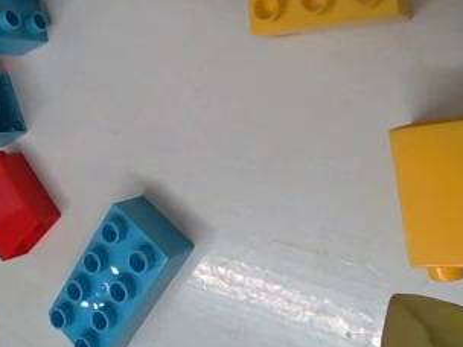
Prompt: To move the blue lego at (121,279) off the picture by the shortest route, should it be slid right or left?
Response: Left

Prompt: If the image is split into two equal columns numbered 0 and 1 from the left, which holds the blue lego at (121,279), column 1 or column 0?
Response: Column 0

